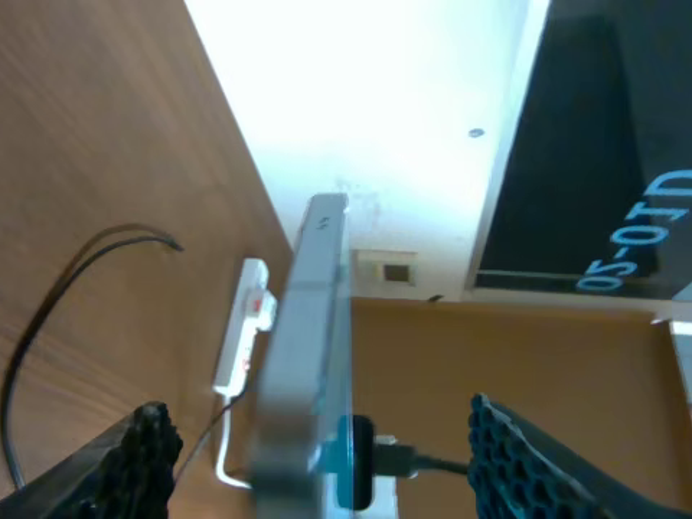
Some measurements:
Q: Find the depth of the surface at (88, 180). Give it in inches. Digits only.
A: 14.6
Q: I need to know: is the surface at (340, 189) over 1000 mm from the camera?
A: No
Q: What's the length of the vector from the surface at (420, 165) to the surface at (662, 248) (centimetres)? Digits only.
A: 51.6
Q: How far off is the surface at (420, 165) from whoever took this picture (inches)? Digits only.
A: 27.7
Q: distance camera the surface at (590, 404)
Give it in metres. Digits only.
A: 0.942
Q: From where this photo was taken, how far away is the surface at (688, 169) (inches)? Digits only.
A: 27.1
